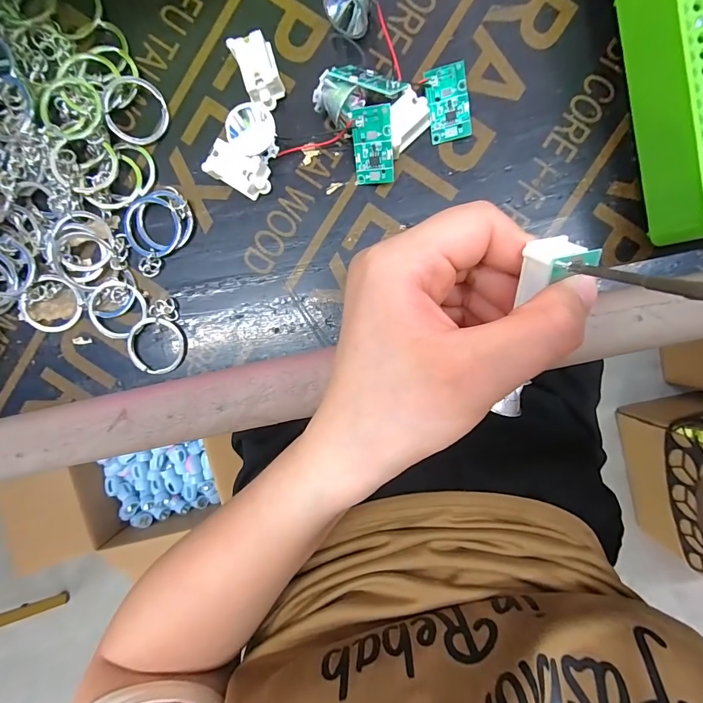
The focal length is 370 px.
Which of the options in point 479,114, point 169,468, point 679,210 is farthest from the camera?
point 169,468

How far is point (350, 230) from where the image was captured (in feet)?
0.627

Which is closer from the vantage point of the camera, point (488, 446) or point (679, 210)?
point (679, 210)

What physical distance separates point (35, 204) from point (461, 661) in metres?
0.316

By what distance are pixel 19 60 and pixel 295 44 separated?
135 mm

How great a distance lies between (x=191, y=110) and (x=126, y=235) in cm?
7.2

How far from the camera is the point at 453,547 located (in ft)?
0.774

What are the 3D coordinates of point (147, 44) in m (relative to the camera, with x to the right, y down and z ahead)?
(-0.102, -0.154, 0.185)

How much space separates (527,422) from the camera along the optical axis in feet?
0.799

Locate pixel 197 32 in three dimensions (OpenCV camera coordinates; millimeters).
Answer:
(-78, -161, 186)

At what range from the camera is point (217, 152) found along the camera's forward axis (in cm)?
17.5

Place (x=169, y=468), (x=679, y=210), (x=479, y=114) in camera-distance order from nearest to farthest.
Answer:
(x=679, y=210)
(x=479, y=114)
(x=169, y=468)

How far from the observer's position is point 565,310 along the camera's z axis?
0.363ft

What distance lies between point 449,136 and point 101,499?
93.9cm

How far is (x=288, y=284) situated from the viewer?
0.192m

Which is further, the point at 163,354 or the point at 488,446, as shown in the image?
the point at 488,446

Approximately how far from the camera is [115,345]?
0.196 meters

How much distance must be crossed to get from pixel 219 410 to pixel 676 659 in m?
0.240

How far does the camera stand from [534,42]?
181 mm

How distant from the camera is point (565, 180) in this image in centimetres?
18.6

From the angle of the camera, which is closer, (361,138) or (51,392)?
(361,138)

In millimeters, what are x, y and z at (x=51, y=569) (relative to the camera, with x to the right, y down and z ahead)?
(-754, 547, 926)

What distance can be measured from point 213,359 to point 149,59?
15.4 centimetres
